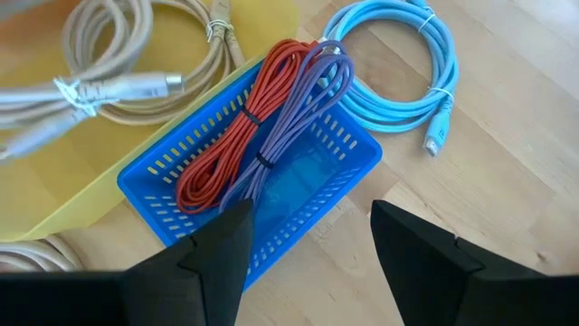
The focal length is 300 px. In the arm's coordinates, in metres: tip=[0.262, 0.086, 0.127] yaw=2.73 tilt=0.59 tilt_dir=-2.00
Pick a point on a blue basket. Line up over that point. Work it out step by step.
Blue basket: at (308, 172)
Going straight down, the gripper lands at: (303, 221)
Offset right in the image: about 0.008 m
Offset up in the image: about 0.045 m
Image right, in the arm's axes = (cos(yaw), sin(yaw)) = (cos(2.73), sin(2.73)) = (-0.916, 0.400)
Image up, in the arm's axes = (-sin(yaw), cos(yaw)) = (-0.400, -0.916)
Move = offset right * image right + offset up * image up = 0.008 * (-0.916, 0.400) + 0.045 * (-0.400, -0.916) = (-0.025, -0.038) m
Goal = tip + move = (0.262, 0.086) + (-0.025, -0.038) = (0.237, 0.048) m
Length of the move = sqrt((-0.025)^2 + (-0.038)^2) = 0.045 m
Already lined up (within 0.02 m)? 0.045 >= 0.02, so no
